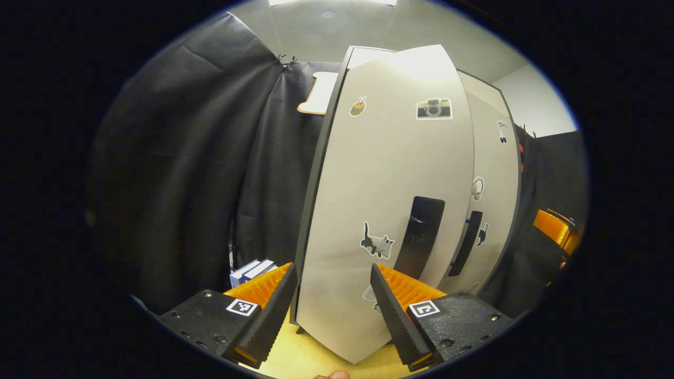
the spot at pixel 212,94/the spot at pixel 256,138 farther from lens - The spot at pixel 256,138
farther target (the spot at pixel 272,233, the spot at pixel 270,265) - The spot at pixel 272,233
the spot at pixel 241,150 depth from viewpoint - 24.5 inches
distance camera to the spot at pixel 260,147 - 27.4 inches
